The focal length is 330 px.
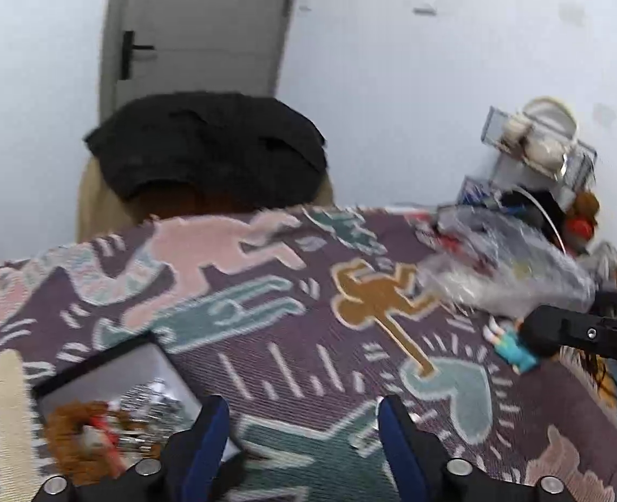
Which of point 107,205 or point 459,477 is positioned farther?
point 107,205

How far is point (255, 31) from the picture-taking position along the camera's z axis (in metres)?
1.394

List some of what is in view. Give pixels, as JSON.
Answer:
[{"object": "wire basket", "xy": [537, 145]}, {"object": "clear plastic bag", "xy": [510, 269]}, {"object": "open black box", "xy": [126, 410]}]

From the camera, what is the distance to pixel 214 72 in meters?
1.413

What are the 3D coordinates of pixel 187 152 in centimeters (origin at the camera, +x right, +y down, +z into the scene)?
(-20.8, -18.0, 54.4)

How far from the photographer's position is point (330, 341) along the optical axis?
1.047 ft

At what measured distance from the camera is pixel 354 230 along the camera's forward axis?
1.721 ft

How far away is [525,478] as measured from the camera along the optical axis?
20.5cm

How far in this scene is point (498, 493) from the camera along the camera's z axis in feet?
0.186

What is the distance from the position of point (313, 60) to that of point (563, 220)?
122.1 centimetres

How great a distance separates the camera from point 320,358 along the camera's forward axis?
29.8 cm

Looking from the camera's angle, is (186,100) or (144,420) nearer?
(144,420)

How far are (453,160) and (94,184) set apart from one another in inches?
36.42

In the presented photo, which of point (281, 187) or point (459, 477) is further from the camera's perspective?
point (281, 187)

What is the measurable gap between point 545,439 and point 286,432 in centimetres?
27.8

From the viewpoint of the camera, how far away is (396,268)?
0.460 metres

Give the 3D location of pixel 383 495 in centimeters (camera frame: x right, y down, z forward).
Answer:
(5.7, 17.4, 19.0)

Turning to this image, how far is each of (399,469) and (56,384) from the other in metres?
0.217
